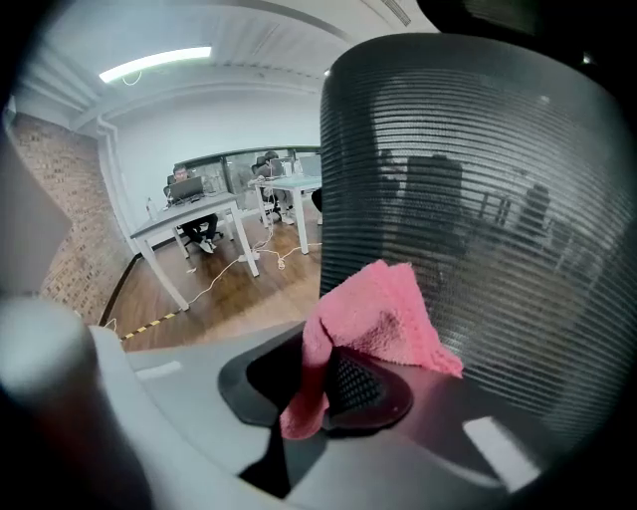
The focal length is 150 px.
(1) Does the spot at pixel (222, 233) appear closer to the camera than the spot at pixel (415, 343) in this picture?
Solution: No.
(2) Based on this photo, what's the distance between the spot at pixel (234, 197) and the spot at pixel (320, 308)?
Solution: 114.3 cm.
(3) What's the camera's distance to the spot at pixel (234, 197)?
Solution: 96.6 cm.
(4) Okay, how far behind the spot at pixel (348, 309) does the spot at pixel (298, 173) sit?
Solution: 149.4 cm.
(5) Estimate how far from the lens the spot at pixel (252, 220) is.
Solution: 264.7 cm.
